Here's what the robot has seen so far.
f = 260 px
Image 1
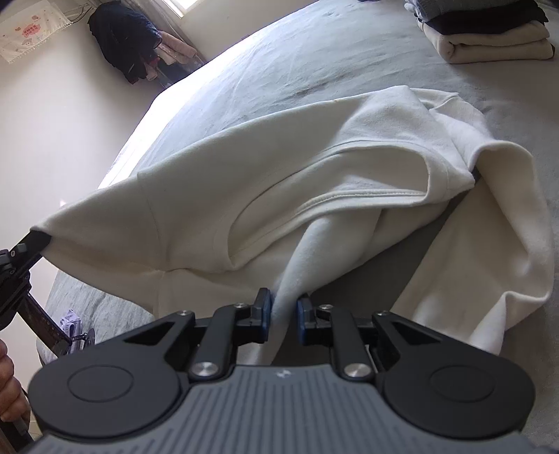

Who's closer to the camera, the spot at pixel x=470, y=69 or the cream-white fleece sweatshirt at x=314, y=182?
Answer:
The cream-white fleece sweatshirt at x=314, y=182
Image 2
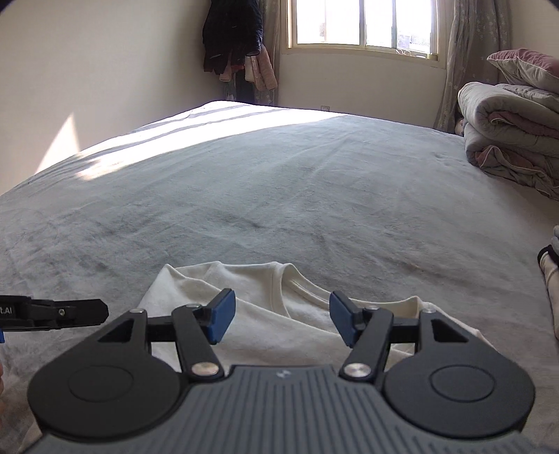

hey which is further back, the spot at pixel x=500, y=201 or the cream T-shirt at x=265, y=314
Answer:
The spot at pixel x=500, y=201
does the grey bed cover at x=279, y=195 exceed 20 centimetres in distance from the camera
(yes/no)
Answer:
Yes
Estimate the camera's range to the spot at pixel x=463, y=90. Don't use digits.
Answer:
Eighty-four centimetres
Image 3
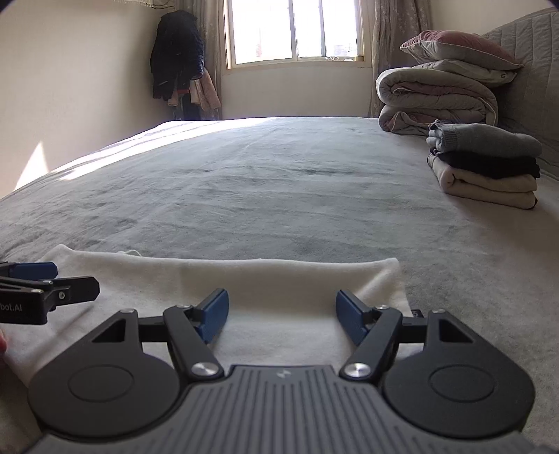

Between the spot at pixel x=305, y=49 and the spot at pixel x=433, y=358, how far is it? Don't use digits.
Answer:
Two hundred eighty-five centimetres
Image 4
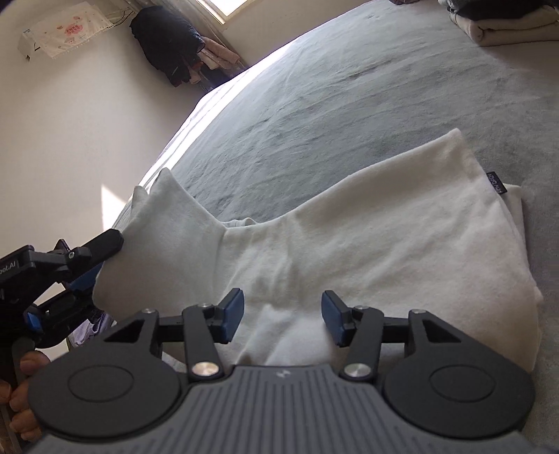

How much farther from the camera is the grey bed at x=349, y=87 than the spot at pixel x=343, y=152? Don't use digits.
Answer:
Ten centimetres
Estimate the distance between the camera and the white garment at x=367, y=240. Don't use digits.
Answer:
Seventeen centimetres
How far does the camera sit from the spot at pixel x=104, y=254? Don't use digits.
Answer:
Fourteen centimetres
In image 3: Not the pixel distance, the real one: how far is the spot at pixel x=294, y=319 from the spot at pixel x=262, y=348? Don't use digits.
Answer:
Three centimetres
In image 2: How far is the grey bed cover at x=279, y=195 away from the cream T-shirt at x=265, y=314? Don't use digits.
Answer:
Twenty-six centimetres
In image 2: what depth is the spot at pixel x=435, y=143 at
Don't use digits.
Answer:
Eighty-one centimetres
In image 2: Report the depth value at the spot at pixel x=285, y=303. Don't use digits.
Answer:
Twenty-five centimetres
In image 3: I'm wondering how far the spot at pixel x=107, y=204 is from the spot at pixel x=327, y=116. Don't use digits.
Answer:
Two hundred thirty-five centimetres
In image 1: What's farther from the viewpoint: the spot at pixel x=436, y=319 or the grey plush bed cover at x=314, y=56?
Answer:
The grey plush bed cover at x=314, y=56
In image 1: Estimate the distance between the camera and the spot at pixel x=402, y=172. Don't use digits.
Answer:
Fourteen centimetres
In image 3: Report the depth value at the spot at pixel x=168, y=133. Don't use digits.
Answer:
One hundred twenty-four centimetres
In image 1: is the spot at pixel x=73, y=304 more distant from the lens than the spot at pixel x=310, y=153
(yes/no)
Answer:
Yes
